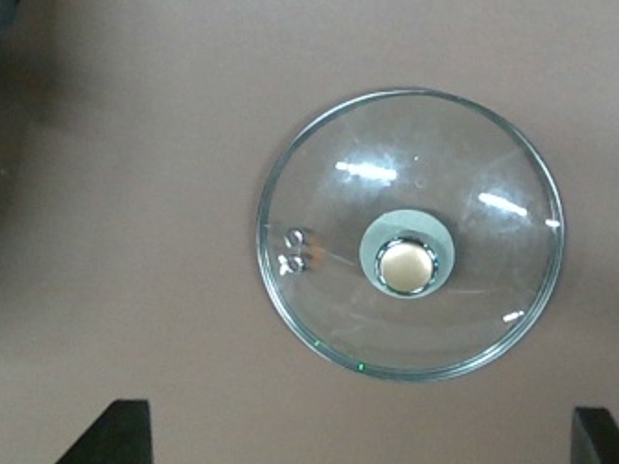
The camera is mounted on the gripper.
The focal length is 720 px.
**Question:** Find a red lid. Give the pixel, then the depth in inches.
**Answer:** Not in this picture.

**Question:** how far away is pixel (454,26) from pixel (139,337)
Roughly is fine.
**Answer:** 14 inches.

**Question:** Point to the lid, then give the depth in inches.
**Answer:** (411,232), 20 inches

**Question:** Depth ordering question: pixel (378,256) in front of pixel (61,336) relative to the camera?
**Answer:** Yes.

